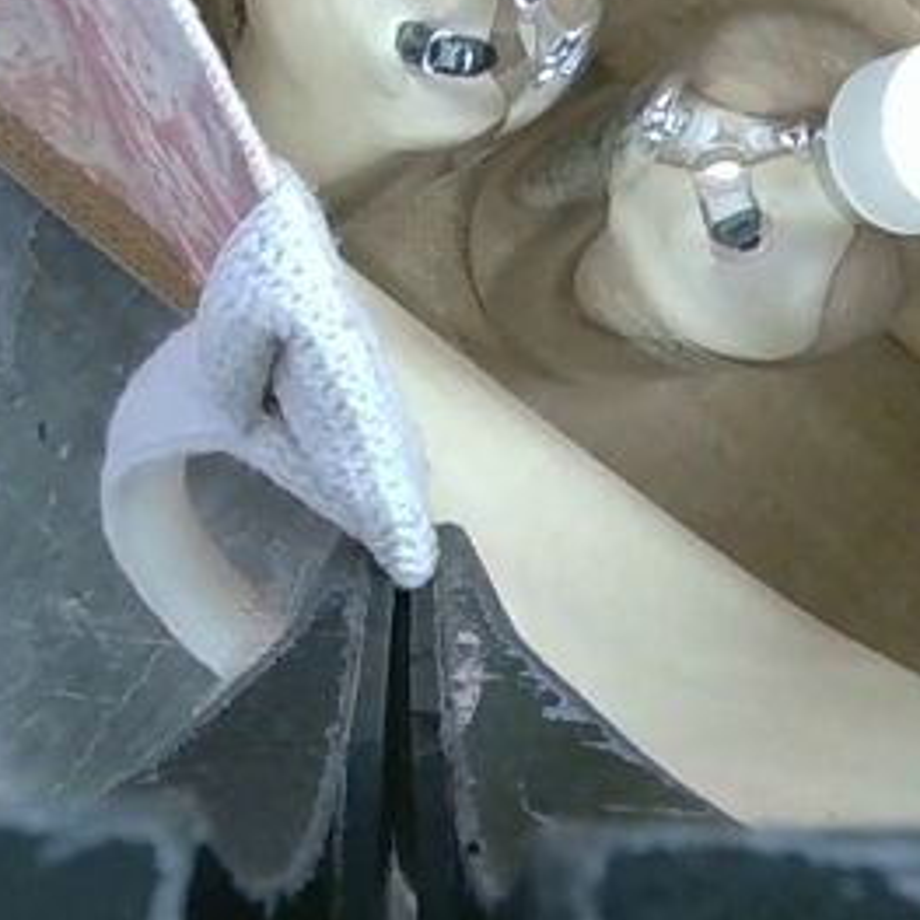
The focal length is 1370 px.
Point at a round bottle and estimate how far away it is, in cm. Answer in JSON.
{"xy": [739, 215], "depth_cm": 26.7}
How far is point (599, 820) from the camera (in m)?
0.078
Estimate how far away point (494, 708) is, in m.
0.098
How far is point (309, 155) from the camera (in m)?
0.288
